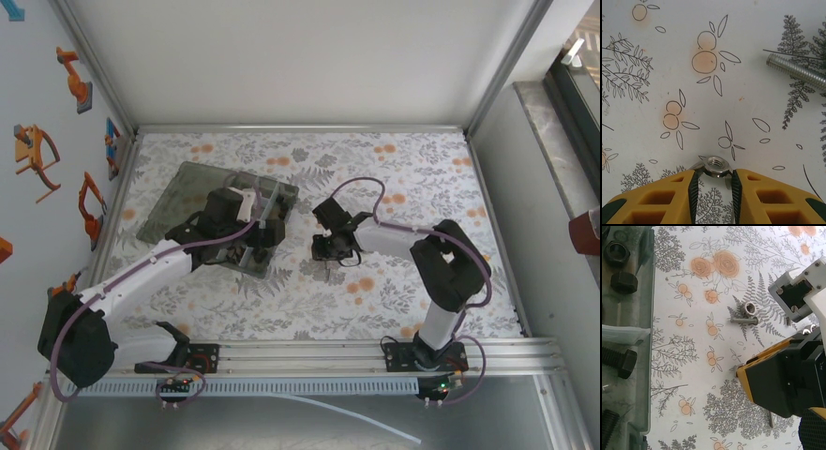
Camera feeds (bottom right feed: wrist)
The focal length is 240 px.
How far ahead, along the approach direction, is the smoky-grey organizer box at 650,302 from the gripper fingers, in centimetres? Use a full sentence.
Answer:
The forward distance from the fingertips along the gripper's axis to the smoky-grey organizer box at 650,302 is 13.0 cm.
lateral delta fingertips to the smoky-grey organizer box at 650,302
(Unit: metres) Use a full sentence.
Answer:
The horizontal offset in the image from the tool tip to the smoky-grey organizer box at 650,302 is 0.032 m to the left.
